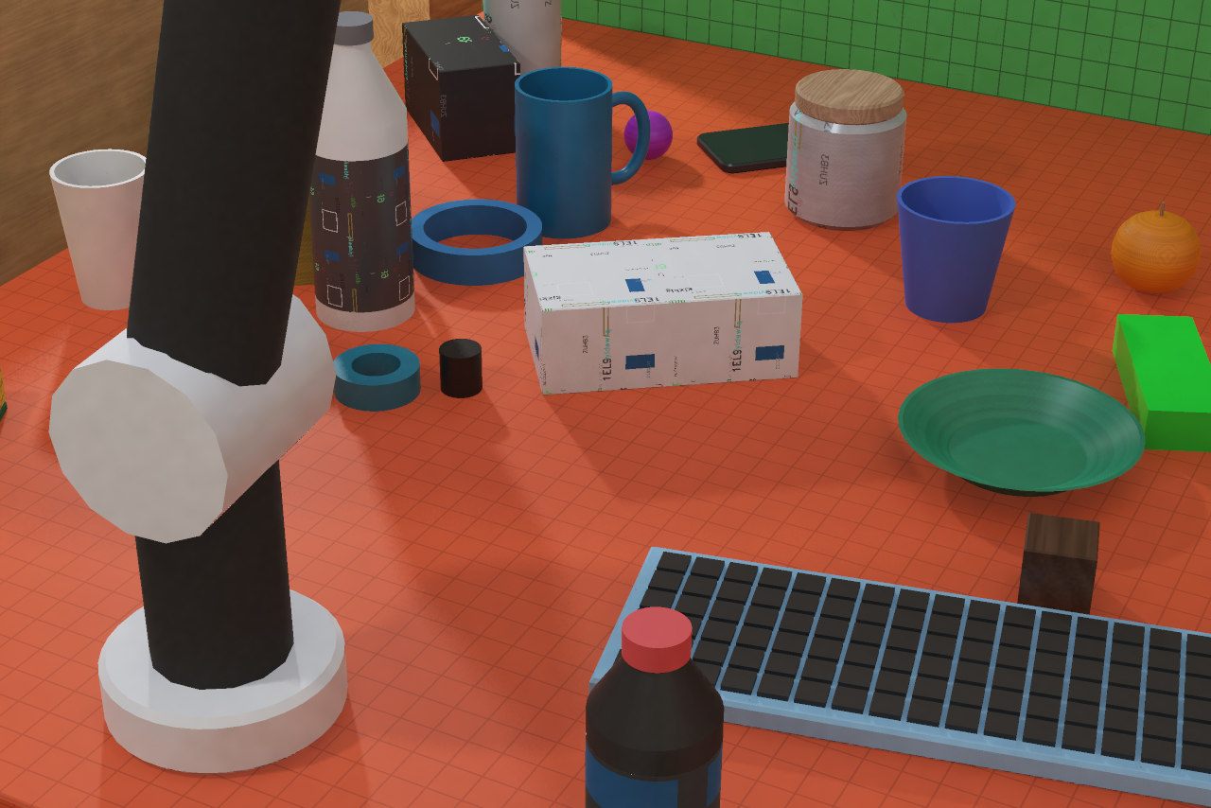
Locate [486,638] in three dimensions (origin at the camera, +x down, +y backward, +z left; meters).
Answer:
(0.126, -1.111, 0.064)

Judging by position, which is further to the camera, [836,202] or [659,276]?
[836,202]

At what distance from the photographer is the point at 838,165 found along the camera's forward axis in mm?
1536

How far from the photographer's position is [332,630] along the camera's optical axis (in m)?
1.057

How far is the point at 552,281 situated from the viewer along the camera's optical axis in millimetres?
1348

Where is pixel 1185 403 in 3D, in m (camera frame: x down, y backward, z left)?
(0.000, -1.283, -0.361)

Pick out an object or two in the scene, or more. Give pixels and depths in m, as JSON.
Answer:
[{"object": "ball", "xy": [657, 136], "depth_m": 1.660}, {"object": "keyboard", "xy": [942, 674], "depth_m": 1.059}]

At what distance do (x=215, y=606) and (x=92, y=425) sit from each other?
0.370 feet

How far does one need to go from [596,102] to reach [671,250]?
173 mm

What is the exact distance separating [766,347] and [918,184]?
190 mm

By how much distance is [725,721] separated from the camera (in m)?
1.047

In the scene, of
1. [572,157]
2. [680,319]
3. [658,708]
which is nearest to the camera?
[658,708]

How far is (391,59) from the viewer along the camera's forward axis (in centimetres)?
331.3

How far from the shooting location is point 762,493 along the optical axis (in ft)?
4.071

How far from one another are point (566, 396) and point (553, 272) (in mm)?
85

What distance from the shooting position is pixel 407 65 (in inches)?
68.71

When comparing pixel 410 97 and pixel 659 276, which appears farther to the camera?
pixel 410 97

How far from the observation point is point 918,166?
5.505ft
